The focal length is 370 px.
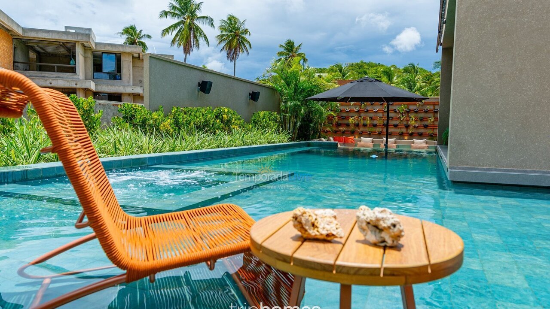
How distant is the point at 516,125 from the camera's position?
5.18 m

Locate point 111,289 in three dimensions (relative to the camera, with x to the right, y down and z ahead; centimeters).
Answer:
(-82, 68, 187)

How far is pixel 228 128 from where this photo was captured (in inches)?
454

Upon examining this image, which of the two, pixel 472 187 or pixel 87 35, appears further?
pixel 87 35

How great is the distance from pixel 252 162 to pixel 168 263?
687 cm

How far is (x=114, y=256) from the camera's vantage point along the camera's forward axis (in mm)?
1318

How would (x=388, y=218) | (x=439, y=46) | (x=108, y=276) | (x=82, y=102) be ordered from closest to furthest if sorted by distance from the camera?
1. (x=388, y=218)
2. (x=108, y=276)
3. (x=82, y=102)
4. (x=439, y=46)

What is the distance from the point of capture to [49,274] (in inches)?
78.9

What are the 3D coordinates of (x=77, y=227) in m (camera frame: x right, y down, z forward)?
(-0.86, 0.32, 1.64)

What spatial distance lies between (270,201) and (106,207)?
8.45ft

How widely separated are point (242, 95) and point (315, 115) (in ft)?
11.0

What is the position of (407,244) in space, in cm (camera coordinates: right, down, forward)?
(43, 29, 121)

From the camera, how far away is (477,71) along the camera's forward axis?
5.32m

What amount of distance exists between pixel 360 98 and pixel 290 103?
298cm

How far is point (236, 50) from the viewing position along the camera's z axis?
1543 inches

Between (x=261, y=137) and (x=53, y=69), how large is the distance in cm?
1871

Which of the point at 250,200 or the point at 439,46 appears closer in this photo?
the point at 250,200

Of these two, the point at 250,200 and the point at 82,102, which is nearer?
the point at 250,200

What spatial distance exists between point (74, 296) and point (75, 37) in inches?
902

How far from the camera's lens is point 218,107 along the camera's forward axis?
38.0 ft

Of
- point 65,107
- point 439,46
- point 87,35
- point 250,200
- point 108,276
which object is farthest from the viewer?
point 87,35

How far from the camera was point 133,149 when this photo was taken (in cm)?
709

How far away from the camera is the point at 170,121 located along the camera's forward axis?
9.17 meters
